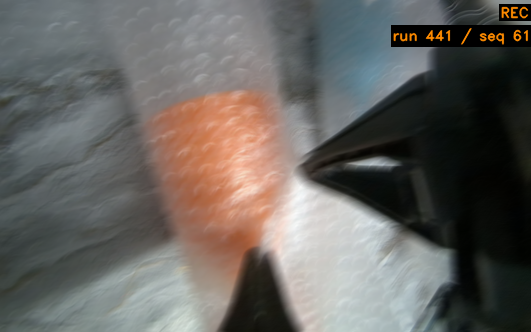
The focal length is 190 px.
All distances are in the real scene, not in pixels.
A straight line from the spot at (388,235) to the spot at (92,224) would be 327 millimeters long.
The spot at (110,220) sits 139 millimeters from the camera.
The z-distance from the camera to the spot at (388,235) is 257 millimeters.
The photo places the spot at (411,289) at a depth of 260 millimeters.
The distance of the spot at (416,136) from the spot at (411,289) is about 306 millimeters.
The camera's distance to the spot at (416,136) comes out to 65 millimeters.
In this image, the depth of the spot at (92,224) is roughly 135 millimeters.
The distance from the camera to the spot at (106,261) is 135 millimeters.
